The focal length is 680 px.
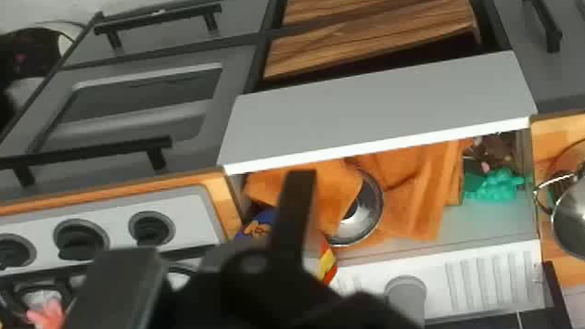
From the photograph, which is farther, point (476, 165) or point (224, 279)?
point (476, 165)

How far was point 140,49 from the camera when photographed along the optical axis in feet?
3.788

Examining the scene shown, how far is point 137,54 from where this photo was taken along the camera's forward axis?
1.132 metres

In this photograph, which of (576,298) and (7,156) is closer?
(576,298)

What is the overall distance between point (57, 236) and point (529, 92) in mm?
549

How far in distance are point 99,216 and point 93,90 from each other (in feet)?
1.098

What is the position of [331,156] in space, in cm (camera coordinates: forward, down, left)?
(75.3, -0.9, -4.4)

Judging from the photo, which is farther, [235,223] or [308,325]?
[235,223]

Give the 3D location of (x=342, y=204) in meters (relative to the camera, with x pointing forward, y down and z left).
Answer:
(0.798, 0.046, -0.059)

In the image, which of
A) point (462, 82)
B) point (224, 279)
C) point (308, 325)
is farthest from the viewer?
point (462, 82)

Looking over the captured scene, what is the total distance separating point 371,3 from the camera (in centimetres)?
108.0

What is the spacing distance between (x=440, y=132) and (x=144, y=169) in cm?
34.9

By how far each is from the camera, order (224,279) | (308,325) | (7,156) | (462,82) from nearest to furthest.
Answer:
(308,325) < (224,279) < (462,82) < (7,156)

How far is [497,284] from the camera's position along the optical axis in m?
0.839

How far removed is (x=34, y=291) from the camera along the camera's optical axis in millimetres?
852

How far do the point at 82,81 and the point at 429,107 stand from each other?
0.586m

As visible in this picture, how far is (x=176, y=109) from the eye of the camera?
95.2cm

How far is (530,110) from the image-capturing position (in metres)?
0.704

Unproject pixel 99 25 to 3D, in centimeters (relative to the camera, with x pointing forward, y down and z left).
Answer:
(123.2, -24.3, 32.9)

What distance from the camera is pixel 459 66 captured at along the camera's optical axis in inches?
32.42

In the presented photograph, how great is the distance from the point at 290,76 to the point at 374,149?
10.34 inches

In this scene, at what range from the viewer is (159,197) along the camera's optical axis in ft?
2.556

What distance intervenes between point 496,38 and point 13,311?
68.3 cm
